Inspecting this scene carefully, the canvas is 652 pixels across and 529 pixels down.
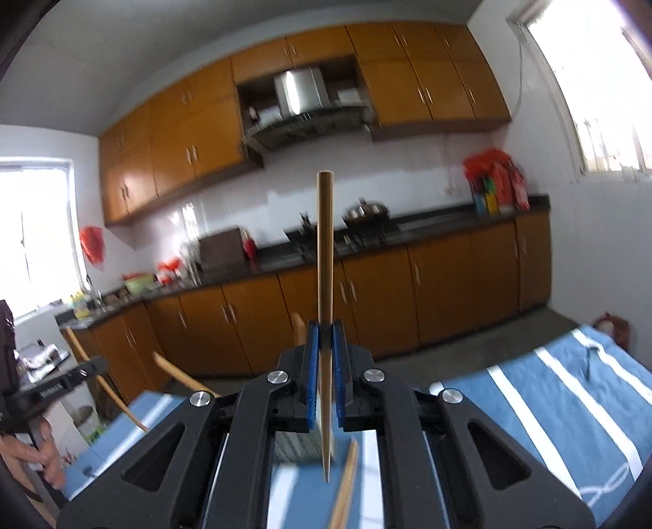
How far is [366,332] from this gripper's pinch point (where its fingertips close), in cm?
137.7

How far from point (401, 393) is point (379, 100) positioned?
1.72 metres

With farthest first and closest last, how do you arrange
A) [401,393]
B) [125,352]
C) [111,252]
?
[111,252]
[125,352]
[401,393]

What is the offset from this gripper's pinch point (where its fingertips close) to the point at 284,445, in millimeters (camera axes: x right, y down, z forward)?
(-60, 222, 157)

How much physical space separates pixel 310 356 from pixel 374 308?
1359mm

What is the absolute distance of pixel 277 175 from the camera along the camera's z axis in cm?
183.2

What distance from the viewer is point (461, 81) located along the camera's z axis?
4.115 feet

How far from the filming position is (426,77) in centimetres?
127.9

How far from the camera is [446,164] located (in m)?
1.72

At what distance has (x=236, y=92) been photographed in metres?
1.38

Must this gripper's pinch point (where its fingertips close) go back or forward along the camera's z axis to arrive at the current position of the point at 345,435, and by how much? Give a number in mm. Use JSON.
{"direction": "forward", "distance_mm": 215}

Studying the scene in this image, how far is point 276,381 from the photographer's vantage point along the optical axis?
7.5 cm

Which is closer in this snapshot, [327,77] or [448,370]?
[448,370]

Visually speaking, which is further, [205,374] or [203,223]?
[203,223]

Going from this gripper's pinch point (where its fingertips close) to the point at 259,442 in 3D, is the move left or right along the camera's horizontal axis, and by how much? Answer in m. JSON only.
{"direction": "left", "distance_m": 0.018}

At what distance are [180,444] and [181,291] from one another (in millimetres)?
1692

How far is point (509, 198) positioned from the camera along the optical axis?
1.37 metres

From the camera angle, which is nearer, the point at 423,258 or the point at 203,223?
the point at 423,258

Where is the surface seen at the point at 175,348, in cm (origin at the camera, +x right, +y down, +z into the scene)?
(-113.5, 63.4, 157.4)

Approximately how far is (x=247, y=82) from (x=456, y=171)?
1.72 meters

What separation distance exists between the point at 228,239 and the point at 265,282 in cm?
71.3

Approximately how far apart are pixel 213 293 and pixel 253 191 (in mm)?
877

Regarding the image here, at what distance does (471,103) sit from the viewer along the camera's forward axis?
4.224ft

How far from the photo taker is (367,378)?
75mm

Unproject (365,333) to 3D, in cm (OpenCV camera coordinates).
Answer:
(23.3, 40.6, 143.8)

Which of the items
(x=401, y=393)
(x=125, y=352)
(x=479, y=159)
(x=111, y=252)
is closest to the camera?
(x=401, y=393)

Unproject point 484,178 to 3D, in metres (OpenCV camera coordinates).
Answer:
(1.215, -0.659, 1.566)
